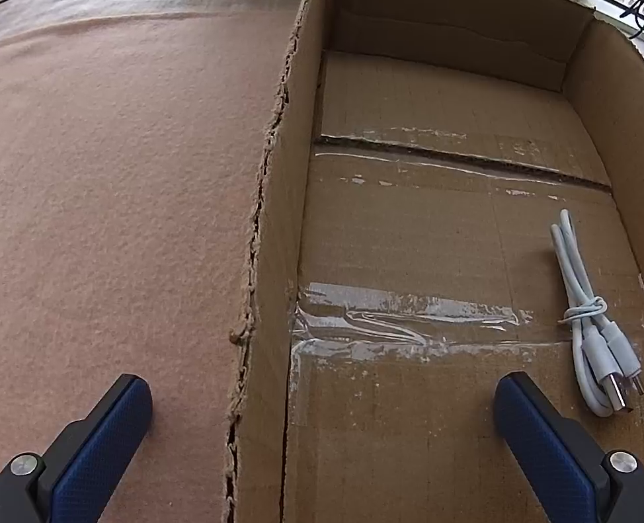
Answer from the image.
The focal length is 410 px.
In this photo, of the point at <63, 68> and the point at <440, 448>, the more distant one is the point at <63, 68>.
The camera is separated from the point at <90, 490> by 7.0 cm.
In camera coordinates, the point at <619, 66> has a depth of 15.4 cm.
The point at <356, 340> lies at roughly 12.1 cm from the camera.
